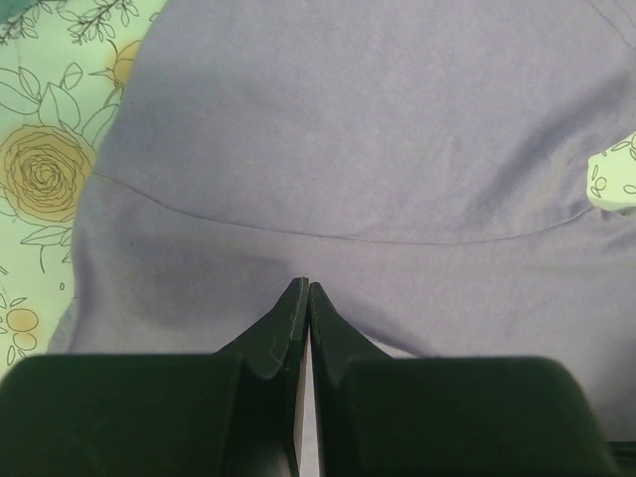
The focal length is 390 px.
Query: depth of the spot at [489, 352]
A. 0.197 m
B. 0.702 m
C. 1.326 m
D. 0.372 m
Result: A. 0.197 m
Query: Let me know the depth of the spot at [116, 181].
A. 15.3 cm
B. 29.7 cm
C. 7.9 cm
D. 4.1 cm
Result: A. 15.3 cm
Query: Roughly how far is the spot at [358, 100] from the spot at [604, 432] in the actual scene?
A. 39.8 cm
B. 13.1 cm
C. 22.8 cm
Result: C. 22.8 cm
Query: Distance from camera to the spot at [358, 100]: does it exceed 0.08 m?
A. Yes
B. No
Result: A. Yes
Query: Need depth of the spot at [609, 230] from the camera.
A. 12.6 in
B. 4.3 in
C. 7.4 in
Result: C. 7.4 in
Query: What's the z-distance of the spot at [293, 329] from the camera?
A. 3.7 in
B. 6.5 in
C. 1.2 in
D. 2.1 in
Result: A. 3.7 in
